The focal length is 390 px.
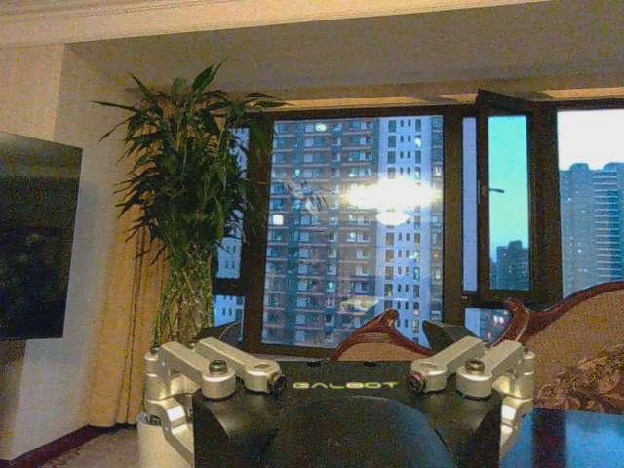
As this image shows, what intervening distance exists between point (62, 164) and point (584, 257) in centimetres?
297.4

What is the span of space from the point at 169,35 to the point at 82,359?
1.83 metres

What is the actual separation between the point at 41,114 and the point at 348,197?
183.6 cm

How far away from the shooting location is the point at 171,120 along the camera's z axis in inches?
76.92

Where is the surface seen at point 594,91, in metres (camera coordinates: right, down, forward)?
(1.781, -0.928, 2.402)

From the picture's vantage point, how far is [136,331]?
7.774ft

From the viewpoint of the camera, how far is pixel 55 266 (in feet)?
5.75

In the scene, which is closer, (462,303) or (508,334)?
(508,334)

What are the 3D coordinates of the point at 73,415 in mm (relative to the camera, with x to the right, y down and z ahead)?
(-1335, 996, 2138)

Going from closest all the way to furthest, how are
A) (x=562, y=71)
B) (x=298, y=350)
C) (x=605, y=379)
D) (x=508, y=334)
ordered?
(x=605, y=379) → (x=508, y=334) → (x=562, y=71) → (x=298, y=350)

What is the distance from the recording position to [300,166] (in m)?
2.77

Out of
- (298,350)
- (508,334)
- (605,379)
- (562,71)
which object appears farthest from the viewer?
(298,350)

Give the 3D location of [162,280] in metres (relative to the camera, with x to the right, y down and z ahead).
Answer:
(-0.961, 0.270, 2.462)

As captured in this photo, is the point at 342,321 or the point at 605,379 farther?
the point at 342,321

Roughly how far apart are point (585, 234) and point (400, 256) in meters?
1.15

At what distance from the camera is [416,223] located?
2.60 m

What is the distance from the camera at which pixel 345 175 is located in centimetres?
271.3

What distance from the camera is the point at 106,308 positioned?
2.33 m

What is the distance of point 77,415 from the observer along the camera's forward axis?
2.16m

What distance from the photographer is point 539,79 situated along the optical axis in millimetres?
2277

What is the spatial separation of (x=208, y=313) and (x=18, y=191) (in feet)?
3.24

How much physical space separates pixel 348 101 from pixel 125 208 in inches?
64.93
